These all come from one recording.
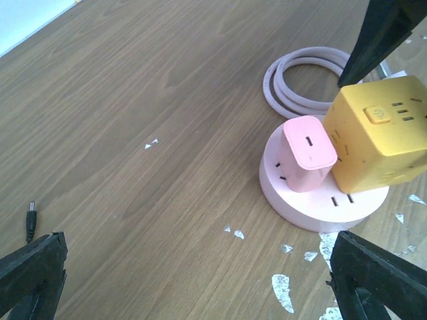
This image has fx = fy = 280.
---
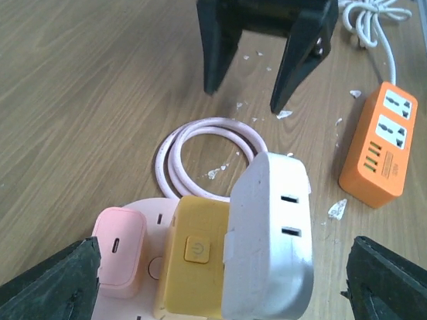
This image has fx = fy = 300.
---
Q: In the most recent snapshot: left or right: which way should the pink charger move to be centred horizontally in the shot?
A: right
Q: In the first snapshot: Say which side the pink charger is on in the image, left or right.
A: right
